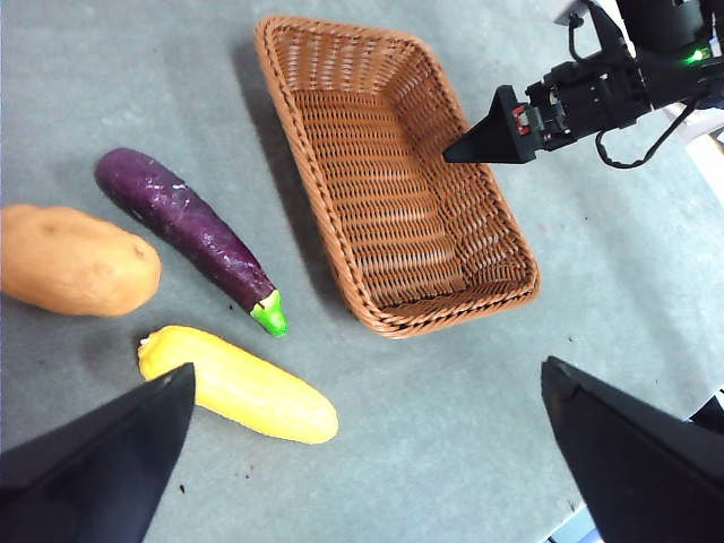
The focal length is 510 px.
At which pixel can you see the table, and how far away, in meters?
[451,429], 0.414 meters

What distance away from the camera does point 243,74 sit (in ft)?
1.568

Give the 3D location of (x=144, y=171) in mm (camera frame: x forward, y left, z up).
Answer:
(345, 151, 67)

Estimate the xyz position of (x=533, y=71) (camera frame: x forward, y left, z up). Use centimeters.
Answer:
(73.3, -23.1, 28.5)

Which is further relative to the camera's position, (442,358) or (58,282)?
(442,358)

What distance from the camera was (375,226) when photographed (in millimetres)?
467

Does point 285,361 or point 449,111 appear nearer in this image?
point 285,361

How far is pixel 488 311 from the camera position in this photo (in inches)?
16.05

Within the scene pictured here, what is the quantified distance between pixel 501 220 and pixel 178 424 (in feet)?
1.297

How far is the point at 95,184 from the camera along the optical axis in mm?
365

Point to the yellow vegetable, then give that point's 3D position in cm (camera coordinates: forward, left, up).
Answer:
[241,387], at (30.9, 7.8, -6.9)

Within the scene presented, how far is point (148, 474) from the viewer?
0.106 meters

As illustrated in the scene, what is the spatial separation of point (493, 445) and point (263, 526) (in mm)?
200

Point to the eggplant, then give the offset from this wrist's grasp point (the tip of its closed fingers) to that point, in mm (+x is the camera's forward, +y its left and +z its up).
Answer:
[187,234], offset (214, 123, 52)

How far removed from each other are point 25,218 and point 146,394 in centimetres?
23.5

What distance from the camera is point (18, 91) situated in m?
0.367

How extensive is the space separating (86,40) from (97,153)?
0.359ft

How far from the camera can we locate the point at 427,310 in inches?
15.60

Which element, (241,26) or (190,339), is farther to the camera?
(241,26)

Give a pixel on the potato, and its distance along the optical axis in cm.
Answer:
(75, 260), 28.5 cm

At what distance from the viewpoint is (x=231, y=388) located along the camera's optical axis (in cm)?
30.6

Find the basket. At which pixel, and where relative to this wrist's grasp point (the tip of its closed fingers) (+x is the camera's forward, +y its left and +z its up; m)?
(396,170), offset (0.380, -0.026, 0.129)
